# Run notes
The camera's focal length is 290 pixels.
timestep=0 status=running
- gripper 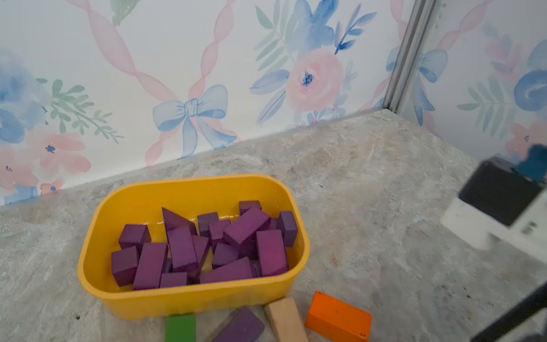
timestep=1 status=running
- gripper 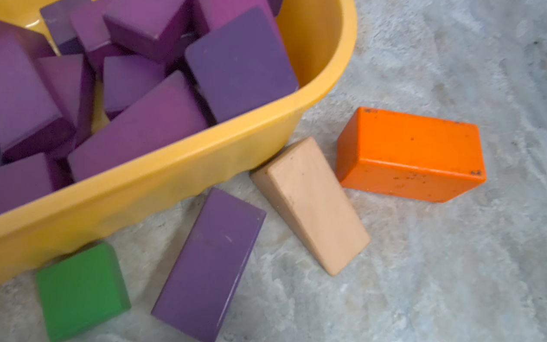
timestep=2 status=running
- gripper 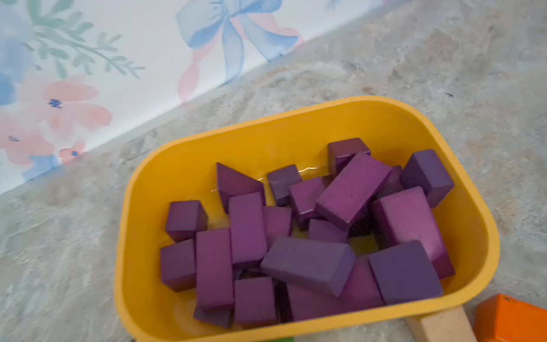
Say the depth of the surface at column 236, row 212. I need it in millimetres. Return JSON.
{"estimate_mm": 245}

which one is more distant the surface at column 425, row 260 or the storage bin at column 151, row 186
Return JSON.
{"estimate": "storage bin at column 151, row 186"}

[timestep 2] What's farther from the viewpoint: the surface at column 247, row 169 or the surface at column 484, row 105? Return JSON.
{"estimate": "surface at column 484, row 105"}

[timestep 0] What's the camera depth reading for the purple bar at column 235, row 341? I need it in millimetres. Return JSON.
{"estimate_mm": 276}

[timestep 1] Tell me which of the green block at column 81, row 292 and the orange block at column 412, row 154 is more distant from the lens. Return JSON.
{"estimate": "orange block"}

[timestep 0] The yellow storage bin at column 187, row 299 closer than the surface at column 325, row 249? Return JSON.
{"estimate": true}

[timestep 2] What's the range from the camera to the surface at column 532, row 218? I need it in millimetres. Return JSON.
{"estimate_mm": 258}

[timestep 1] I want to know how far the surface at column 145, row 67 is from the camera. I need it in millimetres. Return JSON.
{"estimate_mm": 137}

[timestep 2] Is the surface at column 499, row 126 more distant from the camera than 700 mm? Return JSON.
{"estimate": false}

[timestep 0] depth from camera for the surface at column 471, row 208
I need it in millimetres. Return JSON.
{"estimate_mm": 200}

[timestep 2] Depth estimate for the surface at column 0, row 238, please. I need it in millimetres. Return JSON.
{"estimate_mm": 288}

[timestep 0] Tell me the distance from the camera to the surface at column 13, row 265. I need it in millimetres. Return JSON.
{"estimate_mm": 326}

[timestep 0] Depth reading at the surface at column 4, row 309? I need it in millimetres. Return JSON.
{"estimate_mm": 284}

